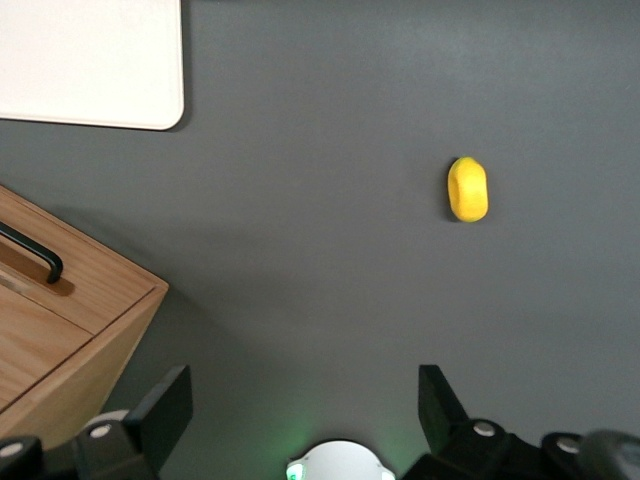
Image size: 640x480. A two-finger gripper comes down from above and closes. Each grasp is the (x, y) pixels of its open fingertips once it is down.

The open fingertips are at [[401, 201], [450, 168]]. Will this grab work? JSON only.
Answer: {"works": false, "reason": "finger_hits_object"}

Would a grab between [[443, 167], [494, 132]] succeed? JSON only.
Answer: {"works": false, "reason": "slips"}

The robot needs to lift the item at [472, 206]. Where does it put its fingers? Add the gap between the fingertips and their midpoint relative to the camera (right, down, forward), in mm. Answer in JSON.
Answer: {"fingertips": [[437, 193], [492, 187]], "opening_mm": 72, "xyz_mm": [185, -66, 508]}

